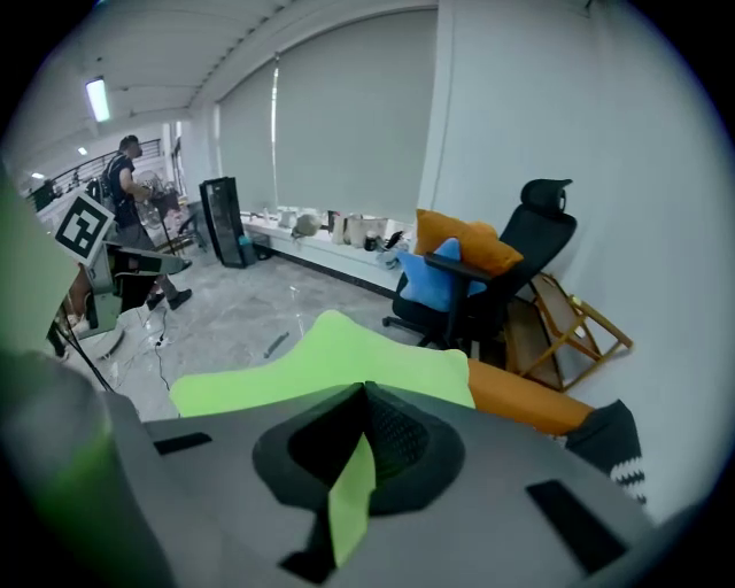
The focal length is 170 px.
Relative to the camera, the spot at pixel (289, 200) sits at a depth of 174.7 centimeters.
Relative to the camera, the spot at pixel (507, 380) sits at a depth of 38.2 centimeters.
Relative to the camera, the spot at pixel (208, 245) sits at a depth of 234.0 centimeters.
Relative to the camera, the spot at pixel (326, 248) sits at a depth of 158.0 centimeters.
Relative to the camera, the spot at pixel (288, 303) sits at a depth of 137.2 centimeters.
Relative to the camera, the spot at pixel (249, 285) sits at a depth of 153.4 centimeters.
